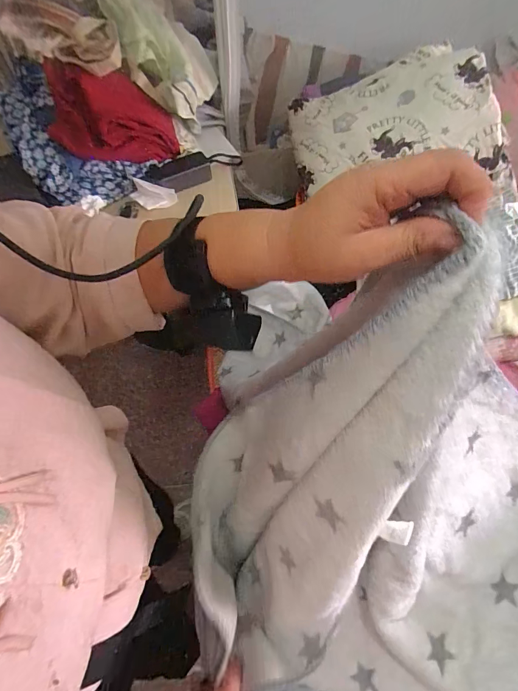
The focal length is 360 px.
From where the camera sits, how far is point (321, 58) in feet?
3.370

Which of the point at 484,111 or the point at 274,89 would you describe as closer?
the point at 484,111

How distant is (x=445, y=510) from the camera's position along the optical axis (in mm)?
452

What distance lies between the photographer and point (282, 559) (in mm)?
441

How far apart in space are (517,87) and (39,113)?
1.024 m

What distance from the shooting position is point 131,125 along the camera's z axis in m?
0.748

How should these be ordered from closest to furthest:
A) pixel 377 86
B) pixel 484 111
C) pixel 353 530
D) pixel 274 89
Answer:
pixel 353 530 < pixel 484 111 < pixel 377 86 < pixel 274 89

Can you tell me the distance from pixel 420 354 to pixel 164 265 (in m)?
0.180

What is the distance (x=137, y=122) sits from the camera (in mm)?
745

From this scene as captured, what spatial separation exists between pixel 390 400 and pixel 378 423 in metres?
0.024

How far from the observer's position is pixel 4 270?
0.249m

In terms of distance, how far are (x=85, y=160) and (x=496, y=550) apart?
1005 mm

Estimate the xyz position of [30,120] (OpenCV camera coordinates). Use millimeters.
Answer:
(-484, -478, 767)

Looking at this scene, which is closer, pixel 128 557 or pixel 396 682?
pixel 128 557

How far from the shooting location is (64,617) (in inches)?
9.29

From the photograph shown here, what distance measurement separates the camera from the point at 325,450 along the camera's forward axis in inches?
12.72

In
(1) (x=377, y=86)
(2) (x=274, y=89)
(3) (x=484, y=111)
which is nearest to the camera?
(3) (x=484, y=111)

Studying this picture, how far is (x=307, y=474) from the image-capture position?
35.1cm

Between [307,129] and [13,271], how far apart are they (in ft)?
2.711

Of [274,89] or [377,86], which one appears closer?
[377,86]

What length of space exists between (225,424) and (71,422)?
220mm

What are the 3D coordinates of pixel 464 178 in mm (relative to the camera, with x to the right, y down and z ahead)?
(98, -80, 164)

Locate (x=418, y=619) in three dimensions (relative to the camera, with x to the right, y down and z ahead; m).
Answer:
(0.203, 0.346, 0.470)
